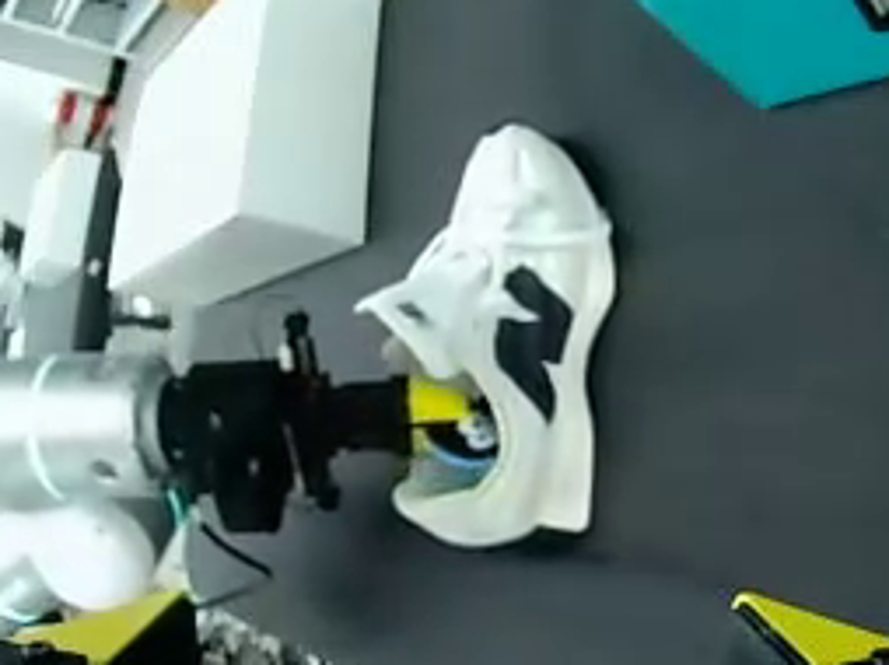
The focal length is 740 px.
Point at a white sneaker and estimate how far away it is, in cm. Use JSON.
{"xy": [498, 309], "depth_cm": 45.0}
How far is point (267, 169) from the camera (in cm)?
63.2
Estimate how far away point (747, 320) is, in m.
0.411
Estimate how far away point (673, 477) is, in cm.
43.3
